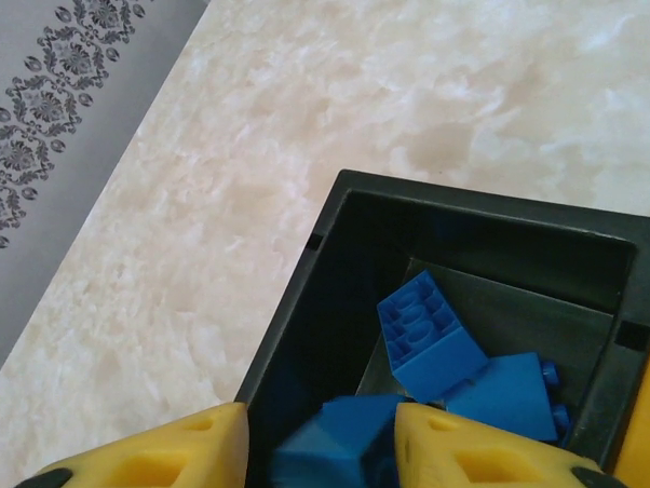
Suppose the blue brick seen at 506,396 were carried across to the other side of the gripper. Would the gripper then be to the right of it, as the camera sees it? yes
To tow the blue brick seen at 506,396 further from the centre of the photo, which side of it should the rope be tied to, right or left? right
